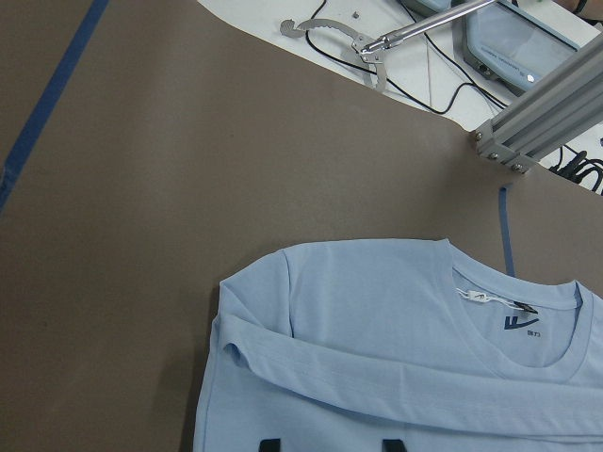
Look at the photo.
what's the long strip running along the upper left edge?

a strip of blue tape

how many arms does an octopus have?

eight

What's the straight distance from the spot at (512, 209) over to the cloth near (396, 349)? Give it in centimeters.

22.1 centimeters

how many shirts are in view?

just one

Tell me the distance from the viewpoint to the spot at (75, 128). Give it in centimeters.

28.4 centimeters

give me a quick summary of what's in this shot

A light blue T-shirt lies partly folded on a brown surface marked with blue tape, with a metal frame bar, cables and other gear along the top right.

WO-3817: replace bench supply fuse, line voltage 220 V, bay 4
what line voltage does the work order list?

The work order lists a line voltage of 220 V.

